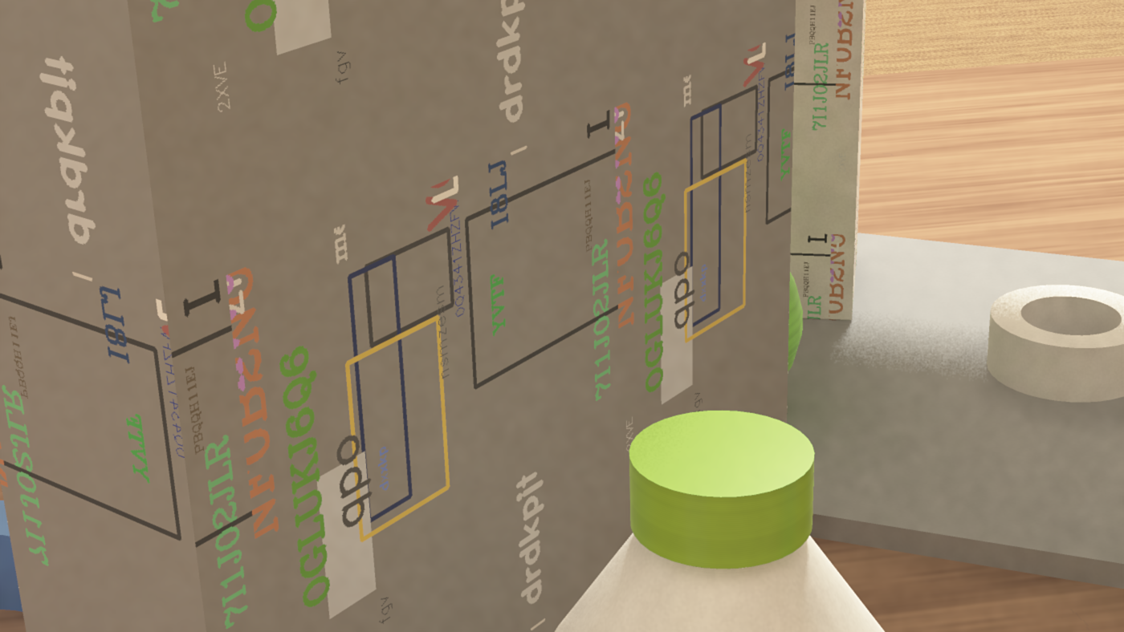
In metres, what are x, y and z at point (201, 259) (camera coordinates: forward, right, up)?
(0.311, -0.060, 0.009)

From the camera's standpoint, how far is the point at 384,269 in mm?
349

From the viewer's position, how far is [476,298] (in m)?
0.373

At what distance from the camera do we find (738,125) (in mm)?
439

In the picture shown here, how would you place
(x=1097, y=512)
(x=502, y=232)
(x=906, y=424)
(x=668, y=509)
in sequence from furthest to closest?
(x=906, y=424) > (x=1097, y=512) > (x=502, y=232) > (x=668, y=509)

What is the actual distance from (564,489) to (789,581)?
0.120 m

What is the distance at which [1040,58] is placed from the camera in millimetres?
4175

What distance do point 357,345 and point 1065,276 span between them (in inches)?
16.12

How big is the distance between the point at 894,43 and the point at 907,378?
3.823m

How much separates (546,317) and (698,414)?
0.275 ft

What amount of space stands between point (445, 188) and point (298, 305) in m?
0.042

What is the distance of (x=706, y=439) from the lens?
0.308 m

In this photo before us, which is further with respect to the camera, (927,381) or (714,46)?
(927,381)

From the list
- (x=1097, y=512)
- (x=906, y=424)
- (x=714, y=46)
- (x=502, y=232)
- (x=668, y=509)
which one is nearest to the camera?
(x=668, y=509)

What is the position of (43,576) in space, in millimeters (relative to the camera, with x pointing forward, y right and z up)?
(361, -100, -50)

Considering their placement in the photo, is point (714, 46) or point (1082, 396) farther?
point (1082, 396)

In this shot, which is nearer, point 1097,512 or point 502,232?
point 502,232

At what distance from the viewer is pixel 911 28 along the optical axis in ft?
14.573

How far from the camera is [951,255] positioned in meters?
0.712

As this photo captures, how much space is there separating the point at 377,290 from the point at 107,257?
55 mm

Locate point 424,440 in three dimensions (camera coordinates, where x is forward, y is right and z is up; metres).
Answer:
(0.370, -0.027, -0.025)

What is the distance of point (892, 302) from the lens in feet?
2.205

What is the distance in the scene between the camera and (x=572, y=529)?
1.381 feet
